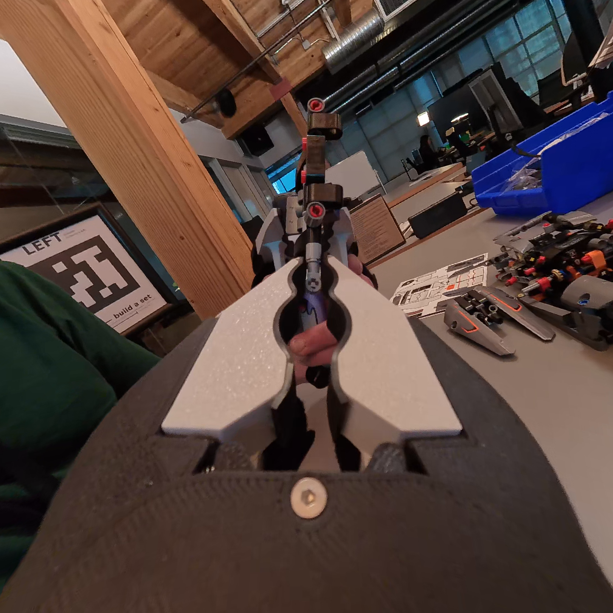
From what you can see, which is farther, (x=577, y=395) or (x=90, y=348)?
(x=90, y=348)

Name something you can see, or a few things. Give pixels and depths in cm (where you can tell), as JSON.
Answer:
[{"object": "grey table", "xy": [539, 415], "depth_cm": 20.3}, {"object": "green sleeve", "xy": [28, 356], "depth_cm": 29.6}, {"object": "sticker sheet", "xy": [441, 280], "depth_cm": 47.4}, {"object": "wooden post", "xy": [126, 121], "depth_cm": 66.3}, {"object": "half-built lego car", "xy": [598, 278]}]

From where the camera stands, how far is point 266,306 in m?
0.099

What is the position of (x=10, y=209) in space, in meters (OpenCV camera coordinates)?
(-2.495, -0.826, 2.574)

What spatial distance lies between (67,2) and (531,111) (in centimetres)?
250.3

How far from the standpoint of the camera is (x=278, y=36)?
13.278 feet

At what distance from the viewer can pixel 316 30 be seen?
4.219 m

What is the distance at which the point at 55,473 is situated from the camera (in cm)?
27.1

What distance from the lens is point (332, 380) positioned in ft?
0.248

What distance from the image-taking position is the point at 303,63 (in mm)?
4476

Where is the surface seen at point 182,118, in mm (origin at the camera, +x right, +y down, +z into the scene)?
(-1652, -2518, 3942)

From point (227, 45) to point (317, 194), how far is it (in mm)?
4962

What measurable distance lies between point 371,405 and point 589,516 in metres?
0.163

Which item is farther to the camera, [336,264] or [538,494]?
[336,264]

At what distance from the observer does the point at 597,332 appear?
21.0 cm

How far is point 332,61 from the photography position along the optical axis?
3.990 meters

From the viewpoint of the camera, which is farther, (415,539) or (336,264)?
(336,264)

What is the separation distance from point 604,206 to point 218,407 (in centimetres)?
55.7
